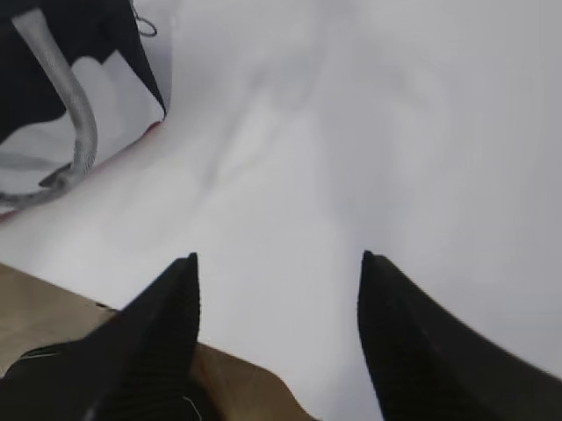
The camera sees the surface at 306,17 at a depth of 54.4 cm.
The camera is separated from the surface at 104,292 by 44.3 cm.
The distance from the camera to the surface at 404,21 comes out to 55.1 cm.
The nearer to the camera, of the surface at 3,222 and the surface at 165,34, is the surface at 3,222.
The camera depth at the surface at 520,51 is 54.9 cm.
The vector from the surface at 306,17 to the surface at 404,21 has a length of 12.4 cm.
